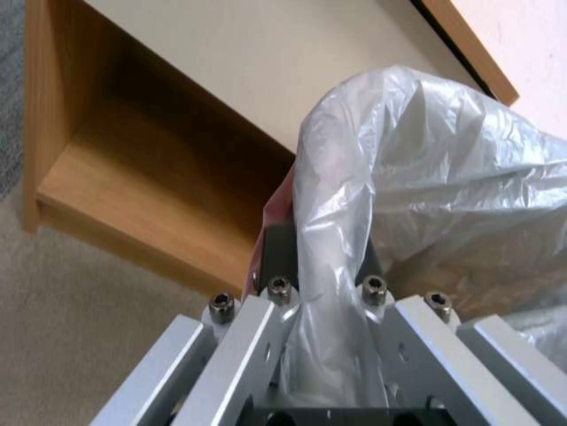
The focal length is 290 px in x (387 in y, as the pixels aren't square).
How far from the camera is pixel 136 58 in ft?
1.764

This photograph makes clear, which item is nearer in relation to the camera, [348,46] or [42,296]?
[348,46]

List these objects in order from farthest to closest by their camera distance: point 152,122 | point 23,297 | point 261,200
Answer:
point 261,200
point 152,122
point 23,297

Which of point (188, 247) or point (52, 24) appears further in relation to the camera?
point (188, 247)

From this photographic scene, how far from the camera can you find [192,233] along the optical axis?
1.467 feet

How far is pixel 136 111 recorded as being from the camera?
48.6 centimetres

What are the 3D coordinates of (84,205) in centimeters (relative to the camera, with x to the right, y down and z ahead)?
(-25.5, -0.7, 36.8)

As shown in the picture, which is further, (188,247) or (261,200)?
(261,200)

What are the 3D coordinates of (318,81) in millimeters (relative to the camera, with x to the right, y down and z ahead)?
(32, -88, 261)

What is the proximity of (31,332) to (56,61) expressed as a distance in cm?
23.4

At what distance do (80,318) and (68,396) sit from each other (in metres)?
0.070

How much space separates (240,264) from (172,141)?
20.1cm

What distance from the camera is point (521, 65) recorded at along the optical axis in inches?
24.17

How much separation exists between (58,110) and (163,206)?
156 mm

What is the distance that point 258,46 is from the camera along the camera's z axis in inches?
9.68

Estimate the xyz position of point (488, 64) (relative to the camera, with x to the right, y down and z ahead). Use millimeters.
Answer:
(171, -92, 237)

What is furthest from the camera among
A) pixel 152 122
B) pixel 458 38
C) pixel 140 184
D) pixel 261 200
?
pixel 261 200

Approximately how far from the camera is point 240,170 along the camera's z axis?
57.7 centimetres

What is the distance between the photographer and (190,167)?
1.650ft

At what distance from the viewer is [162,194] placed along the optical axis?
444mm

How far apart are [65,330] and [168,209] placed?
17.0 cm

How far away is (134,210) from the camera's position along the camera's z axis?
406 millimetres

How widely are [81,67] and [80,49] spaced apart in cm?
2.4
